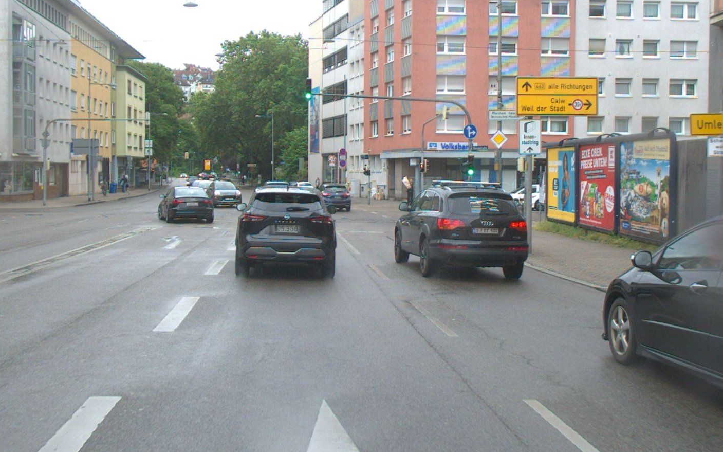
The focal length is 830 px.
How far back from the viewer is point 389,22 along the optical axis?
6627 cm

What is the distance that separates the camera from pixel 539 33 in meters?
61.1

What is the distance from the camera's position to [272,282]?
14.4 metres

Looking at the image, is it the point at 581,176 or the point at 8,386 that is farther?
the point at 581,176

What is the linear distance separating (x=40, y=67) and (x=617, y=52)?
43.2 m

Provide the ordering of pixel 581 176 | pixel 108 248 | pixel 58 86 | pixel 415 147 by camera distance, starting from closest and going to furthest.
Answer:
pixel 108 248
pixel 581 176
pixel 415 147
pixel 58 86

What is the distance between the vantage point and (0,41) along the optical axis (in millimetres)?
53627

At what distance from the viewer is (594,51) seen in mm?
62096

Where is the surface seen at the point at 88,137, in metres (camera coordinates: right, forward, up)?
(-25.40, 76.66, 7.90)

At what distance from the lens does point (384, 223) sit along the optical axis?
36.7 metres

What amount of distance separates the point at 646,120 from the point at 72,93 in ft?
153

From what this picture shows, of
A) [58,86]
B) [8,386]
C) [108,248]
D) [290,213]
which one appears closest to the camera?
[8,386]

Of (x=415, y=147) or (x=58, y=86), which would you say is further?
(x=58, y=86)

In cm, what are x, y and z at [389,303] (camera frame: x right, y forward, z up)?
(40, 1180, -105)

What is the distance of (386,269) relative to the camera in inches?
688

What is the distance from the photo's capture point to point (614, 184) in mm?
25268

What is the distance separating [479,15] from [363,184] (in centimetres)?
1951

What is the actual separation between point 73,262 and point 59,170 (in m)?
53.8

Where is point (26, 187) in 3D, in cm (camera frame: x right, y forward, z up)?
(-2380, 5855, 257)

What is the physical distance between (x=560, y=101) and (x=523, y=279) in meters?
7.73

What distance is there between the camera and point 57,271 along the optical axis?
15.2 meters

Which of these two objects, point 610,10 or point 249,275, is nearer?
point 249,275

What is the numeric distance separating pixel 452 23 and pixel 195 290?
50820 millimetres
